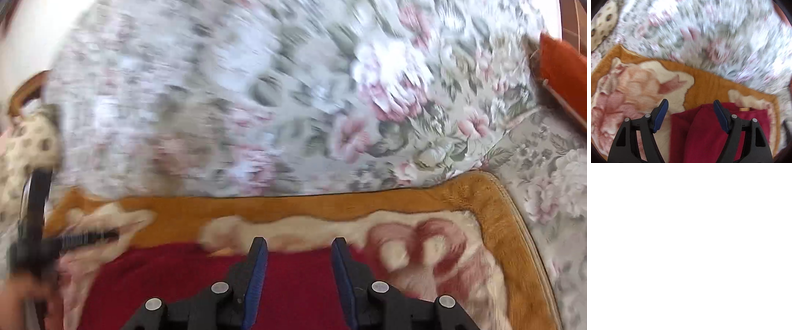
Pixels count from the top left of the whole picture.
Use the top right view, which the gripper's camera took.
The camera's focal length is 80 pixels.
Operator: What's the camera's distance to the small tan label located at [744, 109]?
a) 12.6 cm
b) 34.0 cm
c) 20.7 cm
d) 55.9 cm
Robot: c
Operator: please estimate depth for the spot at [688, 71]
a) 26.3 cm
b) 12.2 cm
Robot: a
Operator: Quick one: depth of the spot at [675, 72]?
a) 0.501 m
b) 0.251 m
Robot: b
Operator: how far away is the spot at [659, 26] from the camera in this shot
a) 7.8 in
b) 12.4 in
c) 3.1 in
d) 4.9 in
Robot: a
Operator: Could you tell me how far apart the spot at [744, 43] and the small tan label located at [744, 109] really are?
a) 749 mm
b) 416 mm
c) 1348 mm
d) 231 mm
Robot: d
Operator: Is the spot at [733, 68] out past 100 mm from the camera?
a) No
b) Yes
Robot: b
